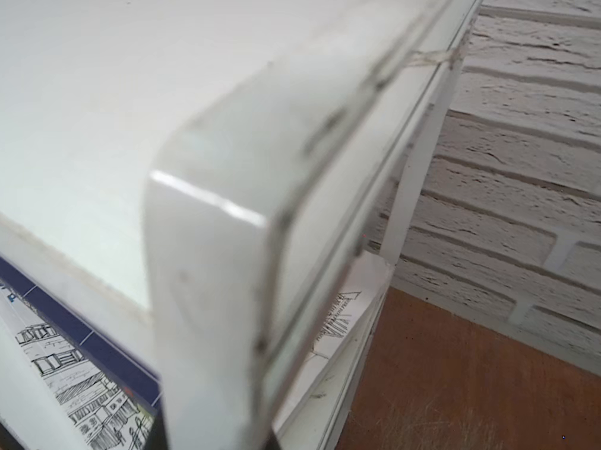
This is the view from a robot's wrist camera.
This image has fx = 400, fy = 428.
**Question:** What distance separates the spot at (534, 160) from the camera? (Unit: mm)
**Answer:** 435 millimeters.

**Question:** Not the pixel distance, the real one: how far is the spot at (592, 18) from the spot at (531, 76)? (Unit: mm)
**Answer:** 55 millimeters.

**Question:** Need depth of the spot at (95, 315) from the camera. (Unit: mm)
**Answer:** 58 millimeters.

**Question:** Quick one: depth of the spot at (181, 389)? (Unit: mm)
**Answer:** 50 millimeters.

**Question:** I'm trying to tell which is farther from the camera, the spot at (474, 235) or the spot at (531, 76).
**Answer:** The spot at (474, 235).

**Question:** What depth would a depth sensor at the camera report for the spot at (592, 18)? (Unit: mm)
**Answer:** 359 millimeters.

**Question:** distance from the spot at (474, 235) to the spot at (181, 389)? (Unit: mm)
**Answer:** 494 millimeters.

